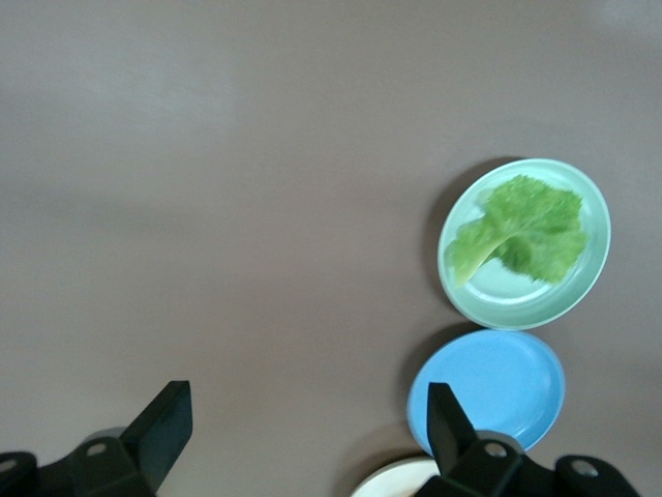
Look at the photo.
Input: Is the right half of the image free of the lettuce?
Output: no
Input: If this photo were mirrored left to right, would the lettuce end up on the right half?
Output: no
